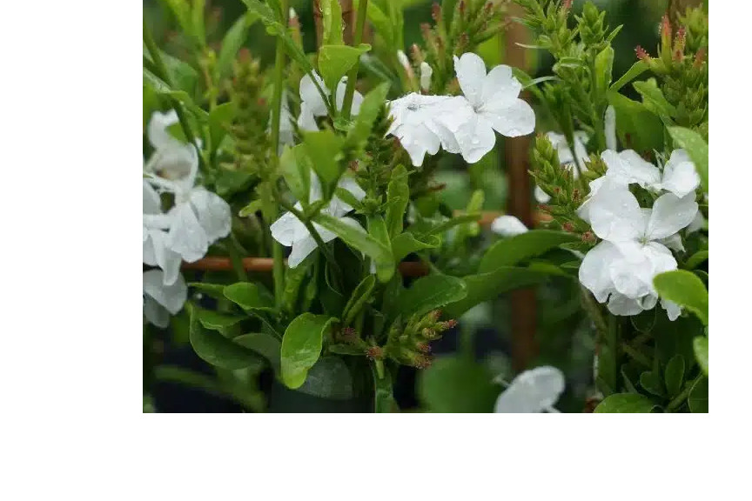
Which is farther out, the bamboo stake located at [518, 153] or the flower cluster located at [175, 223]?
The bamboo stake

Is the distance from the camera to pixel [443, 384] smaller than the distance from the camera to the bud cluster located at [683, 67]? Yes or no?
No

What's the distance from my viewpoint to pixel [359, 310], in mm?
385 millimetres

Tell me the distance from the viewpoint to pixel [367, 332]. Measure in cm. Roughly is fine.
39 centimetres

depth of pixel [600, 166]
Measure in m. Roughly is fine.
0.38 metres

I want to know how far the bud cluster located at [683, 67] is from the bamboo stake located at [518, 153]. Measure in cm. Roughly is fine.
17 centimetres

